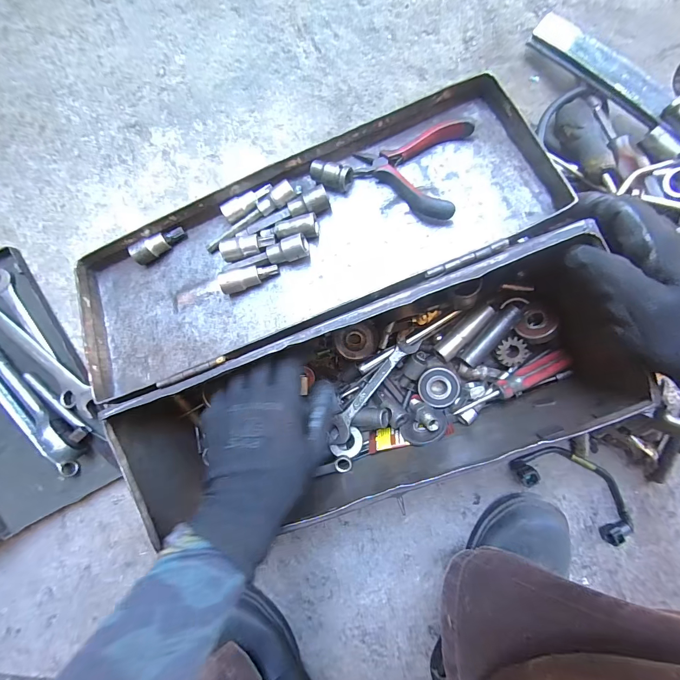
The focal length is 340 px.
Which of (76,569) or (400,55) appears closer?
(400,55)

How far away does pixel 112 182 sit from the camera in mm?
442

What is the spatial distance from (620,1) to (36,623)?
1.094 meters

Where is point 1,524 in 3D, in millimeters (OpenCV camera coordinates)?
(-447, 243, 455)

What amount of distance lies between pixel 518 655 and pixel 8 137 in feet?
2.544

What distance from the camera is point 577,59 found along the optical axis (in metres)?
0.356

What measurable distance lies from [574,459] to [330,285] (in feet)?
1.207

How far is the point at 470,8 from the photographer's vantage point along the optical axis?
0.393 m

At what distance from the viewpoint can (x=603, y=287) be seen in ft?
0.793

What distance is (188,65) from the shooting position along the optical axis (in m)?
0.419

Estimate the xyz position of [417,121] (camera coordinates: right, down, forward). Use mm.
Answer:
(74, -211, 333)

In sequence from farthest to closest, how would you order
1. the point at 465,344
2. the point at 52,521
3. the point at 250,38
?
the point at 52,521 → the point at 250,38 → the point at 465,344

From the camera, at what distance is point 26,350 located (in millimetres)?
448

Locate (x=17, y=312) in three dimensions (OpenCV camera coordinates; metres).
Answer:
(-0.420, -0.036, 0.450)

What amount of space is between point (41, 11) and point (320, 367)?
56.1cm

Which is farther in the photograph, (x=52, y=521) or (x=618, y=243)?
(x=52, y=521)

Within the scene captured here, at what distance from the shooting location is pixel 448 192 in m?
0.317

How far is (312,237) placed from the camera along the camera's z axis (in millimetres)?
331

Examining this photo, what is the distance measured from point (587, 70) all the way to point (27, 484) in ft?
2.748

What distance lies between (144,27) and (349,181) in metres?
0.345

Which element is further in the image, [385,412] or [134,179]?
[134,179]

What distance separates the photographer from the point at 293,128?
41.7 centimetres

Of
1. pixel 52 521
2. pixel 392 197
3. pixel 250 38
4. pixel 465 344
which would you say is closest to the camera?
pixel 392 197
